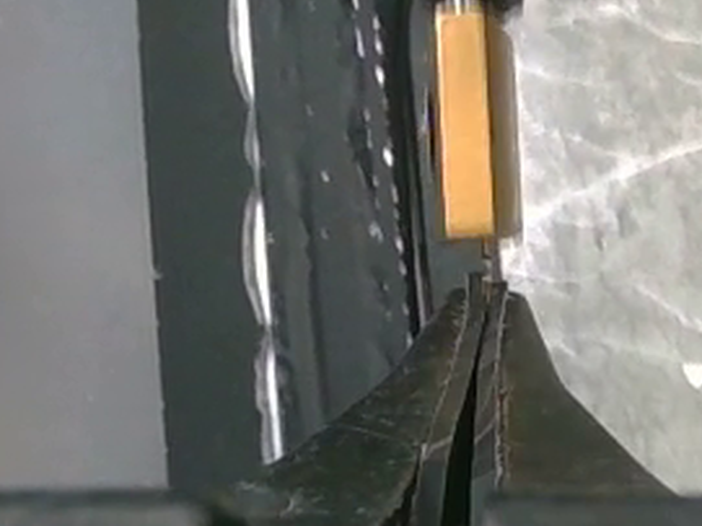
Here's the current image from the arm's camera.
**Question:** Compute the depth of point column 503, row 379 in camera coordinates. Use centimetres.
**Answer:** Approximately 10.6 centimetres.

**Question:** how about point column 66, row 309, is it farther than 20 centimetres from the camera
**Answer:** Yes.

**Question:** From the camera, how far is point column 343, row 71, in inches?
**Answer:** Approximately 18.0 inches.

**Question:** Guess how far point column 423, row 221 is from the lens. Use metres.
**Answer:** Approximately 0.442 metres.

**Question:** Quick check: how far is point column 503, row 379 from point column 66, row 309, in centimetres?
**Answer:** Approximately 40.8 centimetres.

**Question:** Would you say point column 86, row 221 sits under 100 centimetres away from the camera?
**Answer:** Yes.

